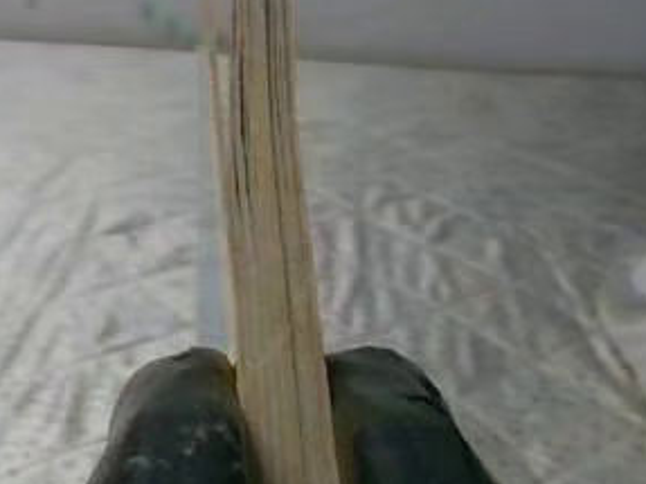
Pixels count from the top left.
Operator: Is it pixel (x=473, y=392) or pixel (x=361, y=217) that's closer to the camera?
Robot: pixel (x=473, y=392)
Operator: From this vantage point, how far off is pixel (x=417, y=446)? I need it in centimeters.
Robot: 7.2
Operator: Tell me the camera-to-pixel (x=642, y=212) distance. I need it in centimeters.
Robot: 102.7
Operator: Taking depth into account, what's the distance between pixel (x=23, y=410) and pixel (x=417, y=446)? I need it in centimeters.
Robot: 62.6
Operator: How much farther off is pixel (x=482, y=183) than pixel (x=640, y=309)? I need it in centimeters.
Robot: 36.2
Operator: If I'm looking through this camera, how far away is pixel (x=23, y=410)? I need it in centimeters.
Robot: 64.5
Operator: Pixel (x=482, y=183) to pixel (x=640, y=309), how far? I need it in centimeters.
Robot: 38.4
